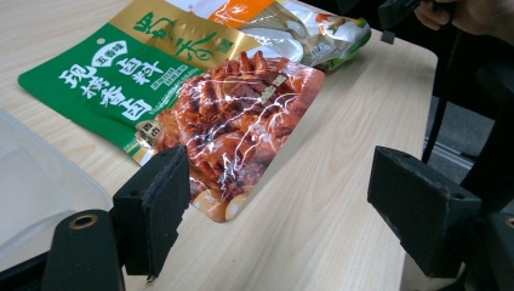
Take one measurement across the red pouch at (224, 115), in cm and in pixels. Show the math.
Actual size ≈ 10.0 cm
Opposite edges: (182, 87), (277, 152)
Size in the image = √((277 - 182)² + (152 - 87)²) = 115 px
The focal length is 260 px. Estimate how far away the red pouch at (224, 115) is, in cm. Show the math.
Distance from the camera = focal length · actual size / size in the image = 260 · 10.0 / 115 = 22.6 cm
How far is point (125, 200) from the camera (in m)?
0.065
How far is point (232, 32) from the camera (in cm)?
25.6
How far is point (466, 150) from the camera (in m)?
1.267
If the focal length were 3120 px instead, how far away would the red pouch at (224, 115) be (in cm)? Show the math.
Distance from the camera = focal length · actual size / size in the image = 3120 · 10.0 / 115 = 271.3 cm
